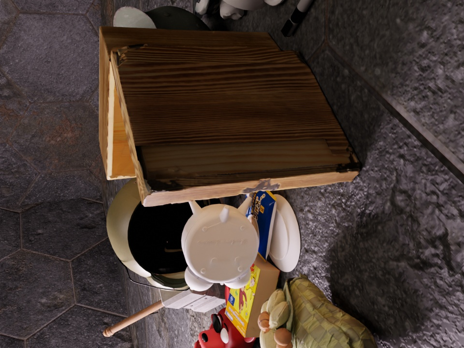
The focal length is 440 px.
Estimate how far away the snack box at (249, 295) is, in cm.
81.2
